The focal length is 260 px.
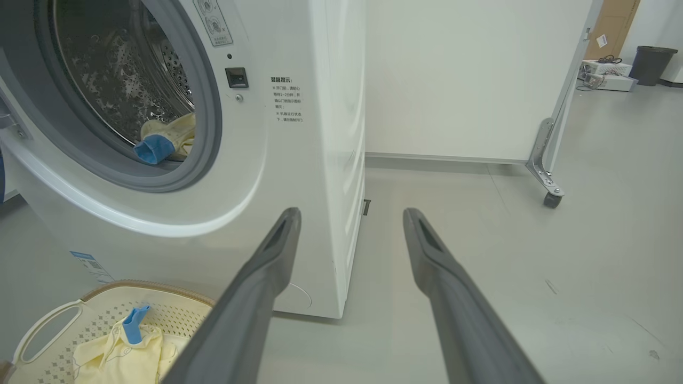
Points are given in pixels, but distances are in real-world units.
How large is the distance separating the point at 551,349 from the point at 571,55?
0.661 m

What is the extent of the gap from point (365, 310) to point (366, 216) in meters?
0.275

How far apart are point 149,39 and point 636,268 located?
1.029m

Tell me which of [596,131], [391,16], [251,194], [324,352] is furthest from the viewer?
[596,131]

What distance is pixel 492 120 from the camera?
0.717 m

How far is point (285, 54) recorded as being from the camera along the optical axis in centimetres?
20.6

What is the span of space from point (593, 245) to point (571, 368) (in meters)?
0.338

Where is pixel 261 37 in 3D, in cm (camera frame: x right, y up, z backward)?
(-6.1, 13.6, -20.2)

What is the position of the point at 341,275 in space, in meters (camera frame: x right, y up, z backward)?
(0.001, -0.094, -0.397)

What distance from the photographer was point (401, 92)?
0.710 m

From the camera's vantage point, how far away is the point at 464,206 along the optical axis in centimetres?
70.6

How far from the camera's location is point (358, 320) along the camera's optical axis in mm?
451

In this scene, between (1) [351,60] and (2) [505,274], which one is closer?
(1) [351,60]

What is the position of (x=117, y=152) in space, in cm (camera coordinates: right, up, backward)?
(-31.8, 8.7, -37.1)

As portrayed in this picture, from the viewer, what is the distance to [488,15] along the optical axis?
58.7cm

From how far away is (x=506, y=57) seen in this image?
0.629 meters

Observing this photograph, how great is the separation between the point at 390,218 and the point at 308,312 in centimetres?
34.1

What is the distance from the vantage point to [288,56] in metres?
0.207

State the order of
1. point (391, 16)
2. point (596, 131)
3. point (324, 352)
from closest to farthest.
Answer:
point (324, 352) < point (391, 16) < point (596, 131)

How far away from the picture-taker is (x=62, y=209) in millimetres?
374

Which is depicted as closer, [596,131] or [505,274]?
[505,274]

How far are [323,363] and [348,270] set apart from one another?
6.18 inches

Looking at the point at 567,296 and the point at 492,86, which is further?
the point at 492,86
